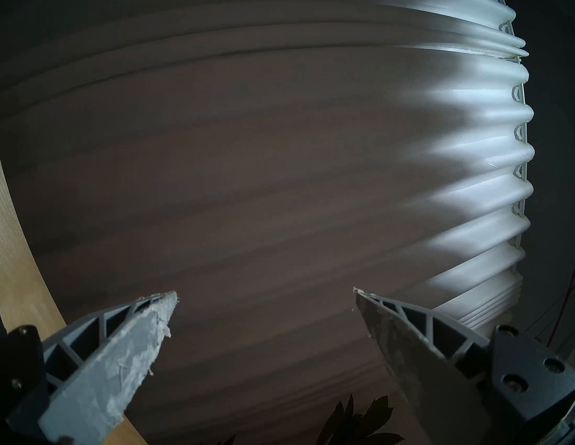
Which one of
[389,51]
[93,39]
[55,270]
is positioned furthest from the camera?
[389,51]

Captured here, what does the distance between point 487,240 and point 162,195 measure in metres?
1.627

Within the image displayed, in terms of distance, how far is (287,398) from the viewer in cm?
114.6

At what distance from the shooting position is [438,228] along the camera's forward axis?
117.5cm

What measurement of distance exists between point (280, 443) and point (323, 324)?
73.9 cm

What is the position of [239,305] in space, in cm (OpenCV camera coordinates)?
(-17.8, 31.4, 94.6)

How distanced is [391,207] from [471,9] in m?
1.061

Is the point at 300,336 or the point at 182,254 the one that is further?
the point at 300,336

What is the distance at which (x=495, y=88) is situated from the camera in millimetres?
1165

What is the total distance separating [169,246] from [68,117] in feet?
1.649

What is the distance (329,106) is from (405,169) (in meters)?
0.435

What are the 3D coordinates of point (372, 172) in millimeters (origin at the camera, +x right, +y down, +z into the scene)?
(342, -200, 1027)

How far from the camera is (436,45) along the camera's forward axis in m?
0.948

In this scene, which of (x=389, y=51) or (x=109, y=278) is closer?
(x=109, y=278)

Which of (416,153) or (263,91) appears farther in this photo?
(416,153)

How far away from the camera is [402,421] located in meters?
1.217

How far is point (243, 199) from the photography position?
87.8 centimetres

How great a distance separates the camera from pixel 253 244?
92.0cm

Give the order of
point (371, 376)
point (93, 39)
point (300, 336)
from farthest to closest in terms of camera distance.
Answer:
point (371, 376), point (300, 336), point (93, 39)

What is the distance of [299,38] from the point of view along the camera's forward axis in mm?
776

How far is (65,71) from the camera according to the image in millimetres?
579

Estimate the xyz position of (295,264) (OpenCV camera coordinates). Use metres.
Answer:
(0.032, 0.161, 0.984)

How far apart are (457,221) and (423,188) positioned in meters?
0.284
